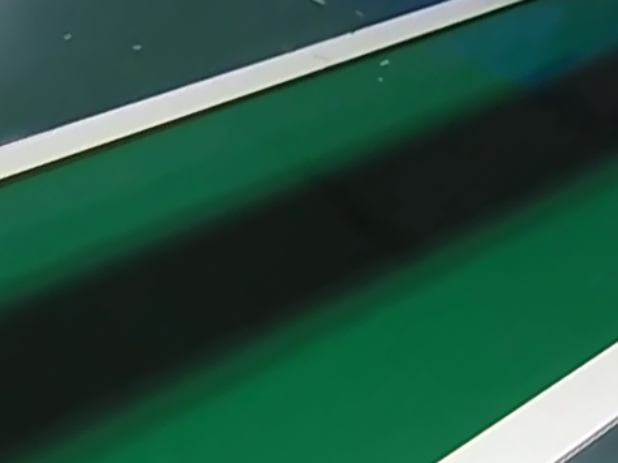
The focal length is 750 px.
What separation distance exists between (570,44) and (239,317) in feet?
2.432

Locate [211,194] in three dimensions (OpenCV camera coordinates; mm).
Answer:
(-90, -33, 692)

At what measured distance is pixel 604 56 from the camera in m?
1.234

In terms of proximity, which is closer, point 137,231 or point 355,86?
point 137,231

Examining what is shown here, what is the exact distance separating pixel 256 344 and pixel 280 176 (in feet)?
0.544

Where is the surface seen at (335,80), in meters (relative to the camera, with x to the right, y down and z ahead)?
(0.026, -0.154, 0.787)

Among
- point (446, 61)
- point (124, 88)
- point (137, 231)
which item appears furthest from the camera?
point (446, 61)

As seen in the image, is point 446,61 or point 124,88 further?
point 446,61

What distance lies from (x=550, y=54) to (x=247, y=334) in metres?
0.703

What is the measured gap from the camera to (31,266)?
58.9cm

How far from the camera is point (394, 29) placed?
86.7 cm

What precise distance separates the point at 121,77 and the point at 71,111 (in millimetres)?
66

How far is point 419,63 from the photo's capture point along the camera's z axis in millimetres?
909

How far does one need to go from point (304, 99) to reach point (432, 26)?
22.4 cm

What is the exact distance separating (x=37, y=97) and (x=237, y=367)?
1.064 feet

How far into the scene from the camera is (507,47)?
1.063m

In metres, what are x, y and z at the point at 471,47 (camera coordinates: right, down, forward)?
(0.211, -0.238, 1.016)

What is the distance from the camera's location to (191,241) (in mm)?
675

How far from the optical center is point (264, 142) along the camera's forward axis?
28.72 inches

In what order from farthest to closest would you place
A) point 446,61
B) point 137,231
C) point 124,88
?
1. point 446,61
2. point 124,88
3. point 137,231

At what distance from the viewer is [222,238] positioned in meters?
0.692

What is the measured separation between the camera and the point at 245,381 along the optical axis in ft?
2.217
